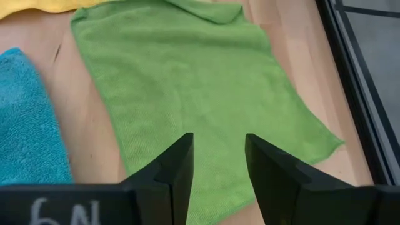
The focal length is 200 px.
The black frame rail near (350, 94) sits 36.1 centimeters from the camera.
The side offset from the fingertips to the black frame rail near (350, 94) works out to 26.0 centimeters right.
